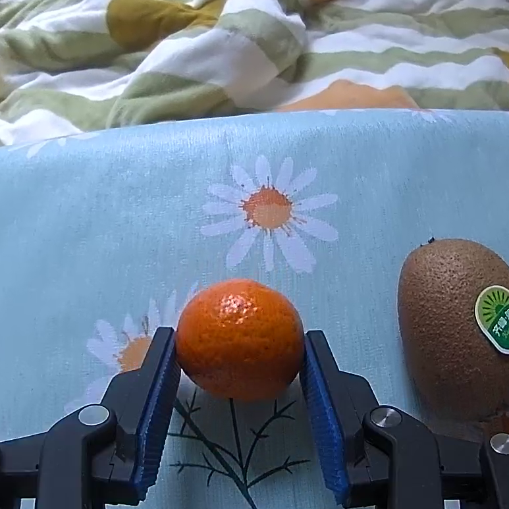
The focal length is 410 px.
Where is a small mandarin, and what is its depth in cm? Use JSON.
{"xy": [240, 339], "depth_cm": 10.2}
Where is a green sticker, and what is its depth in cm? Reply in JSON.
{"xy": [504, 321], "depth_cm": 10.0}
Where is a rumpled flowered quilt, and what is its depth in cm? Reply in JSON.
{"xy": [177, 18], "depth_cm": 48.1}
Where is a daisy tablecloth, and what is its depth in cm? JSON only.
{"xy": [111, 228], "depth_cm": 15.8}
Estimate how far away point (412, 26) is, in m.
0.553
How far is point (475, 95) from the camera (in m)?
0.392
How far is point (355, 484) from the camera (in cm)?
6.4
